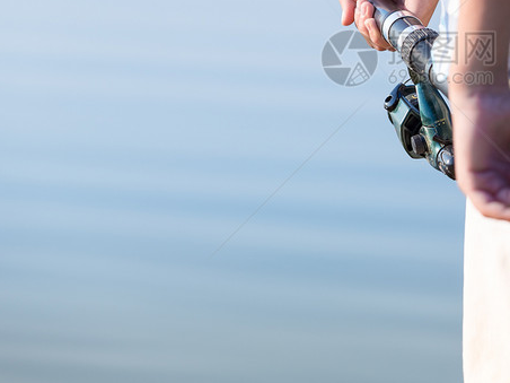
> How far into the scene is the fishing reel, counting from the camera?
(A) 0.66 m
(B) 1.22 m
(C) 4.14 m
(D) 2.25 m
B
